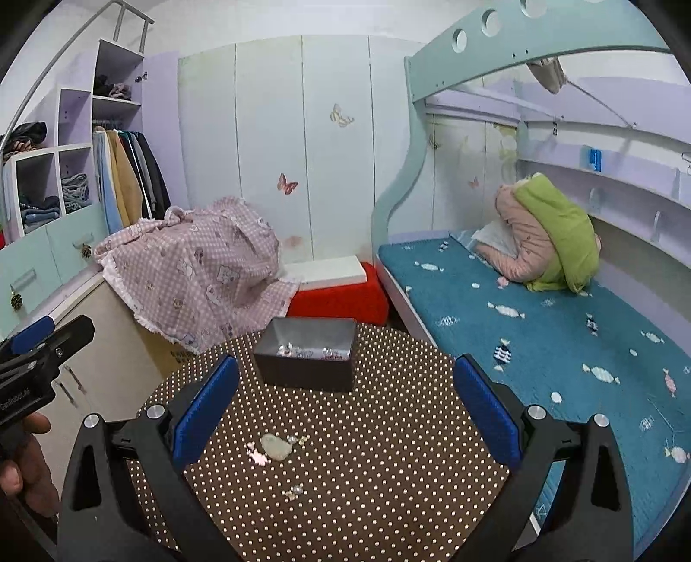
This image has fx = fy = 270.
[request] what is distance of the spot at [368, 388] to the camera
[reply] 37.2 cm.
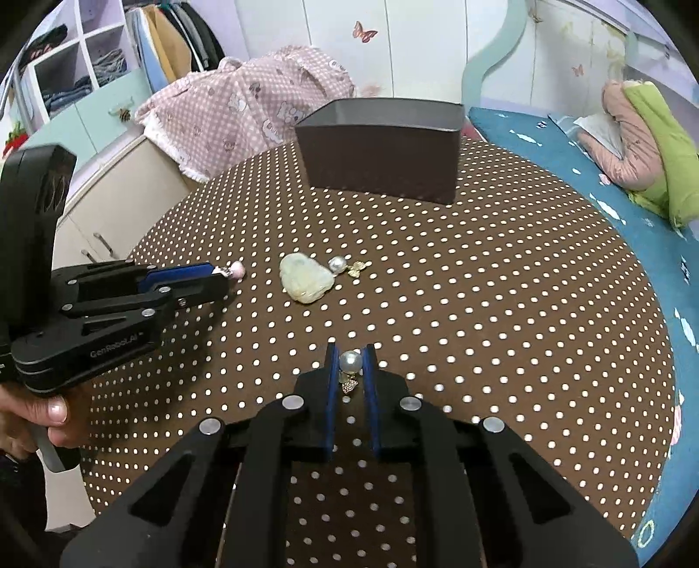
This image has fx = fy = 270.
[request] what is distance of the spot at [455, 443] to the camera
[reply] 6.0 cm.
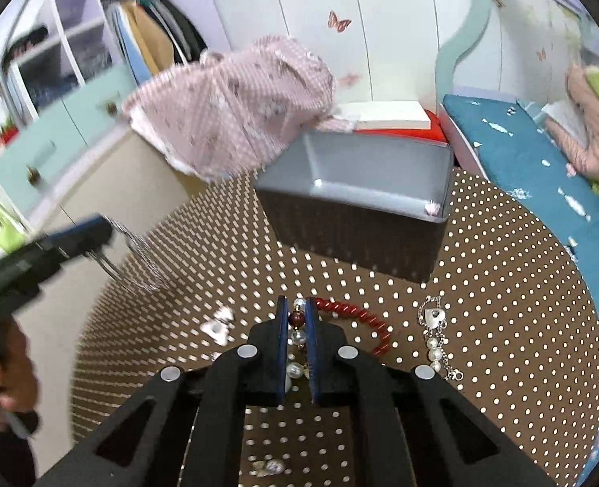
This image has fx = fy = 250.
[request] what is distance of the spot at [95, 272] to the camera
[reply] 61.9 cm.
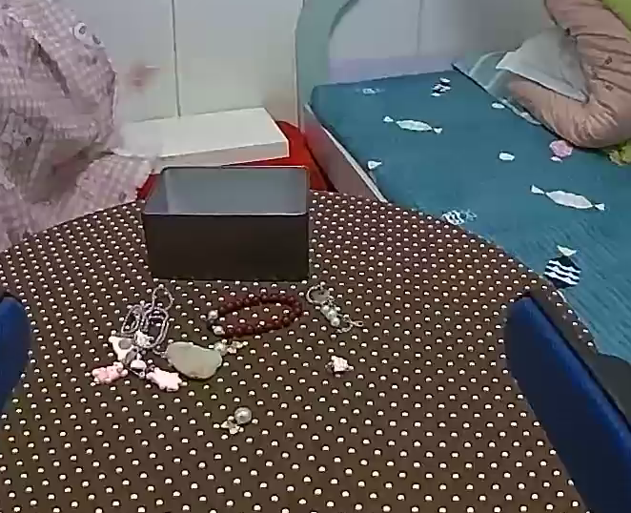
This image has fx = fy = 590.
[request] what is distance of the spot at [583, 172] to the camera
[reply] 131.1 cm.
